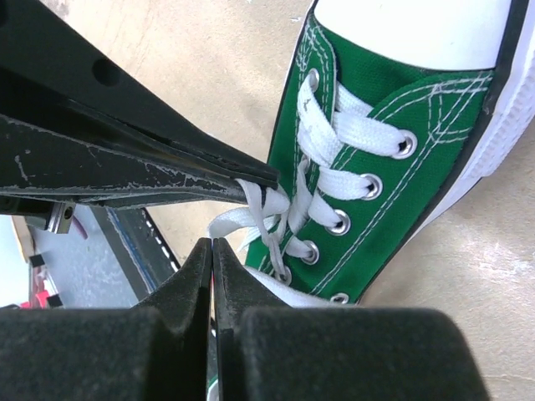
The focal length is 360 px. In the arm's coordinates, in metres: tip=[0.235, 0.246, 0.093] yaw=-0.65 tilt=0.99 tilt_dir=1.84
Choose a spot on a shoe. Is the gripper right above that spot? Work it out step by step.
Shoe: pixel (421, 75)
Going straight down, the gripper lands at: (253, 228)
Offset right in the image: about 0.055 m
Offset up in the image: about 0.066 m
Image right, in the arm's axes = (cos(yaw), sin(yaw)) = (cos(-0.65), sin(-0.65)) = (0.796, -0.605)
Image up, in the arm's axes = (-sin(yaw), cos(yaw)) = (0.605, 0.796)
Move = offset right * image right + offset up * image up = 0.055 * (0.796, -0.605) + 0.066 * (0.605, 0.796) = (0.084, 0.019) m
Goal = tip + move = (0.235, 0.246) + (0.084, 0.019) = (0.319, 0.265) m
Distance to move = sqrt(0.084^2 + 0.019^2) = 0.086 m
Lined up (within 0.02 m)? 0.086 >= 0.02, so no
